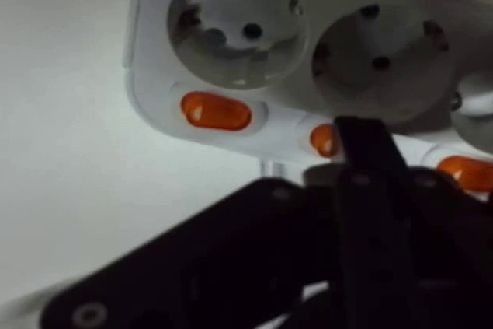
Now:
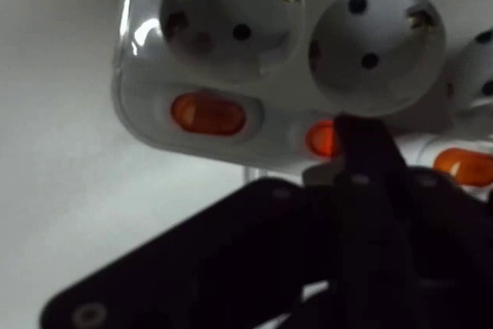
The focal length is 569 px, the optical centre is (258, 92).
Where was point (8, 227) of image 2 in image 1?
[44, 182]
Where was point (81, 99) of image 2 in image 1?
[108, 72]
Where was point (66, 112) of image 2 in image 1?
[95, 83]
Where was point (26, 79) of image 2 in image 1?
[59, 51]
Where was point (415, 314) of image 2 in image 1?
on the gripper
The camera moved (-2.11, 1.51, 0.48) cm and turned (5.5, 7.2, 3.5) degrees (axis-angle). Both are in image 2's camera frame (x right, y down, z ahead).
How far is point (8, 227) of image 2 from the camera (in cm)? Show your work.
Same point in image 1: (44, 182)
Lens distortion: small
Without the rotation = (44, 182) rotated by (-5.5, -7.2, -3.5) degrees = (-40, 262)
Disparity in x = -40 - 8 = -48 px
Pixels from centre = -40 - 258 = -298 px
Depth = (focal length * move right - pixels from centre * move ahead) / disparity = (569 * (-2.11) - (-298) * 0.48) / (-48) = (-1200.59 - (-143.04)) / (-48) = -1057.55 / (-48) = 22.0 cm
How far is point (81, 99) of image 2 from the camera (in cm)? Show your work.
Same point in image 1: (108, 72)
Lens distortion: small
Without the rotation = (108, 72) rotated by (-5.5, -7.2, -3.5) degrees = (29, 139)
Disparity in x = 29 - 81 = -52 px
Pixels from centre = 29 - 258 = -229 px
Depth = (focal length * move right - pixels from centre * move ahead) / disparity = (569 * (-2.11) - (-229) * 0.48) / (-52) = (-1200.59 - (-109.92)) / (-52) = -1090.67 / (-52) = 21.0 cm
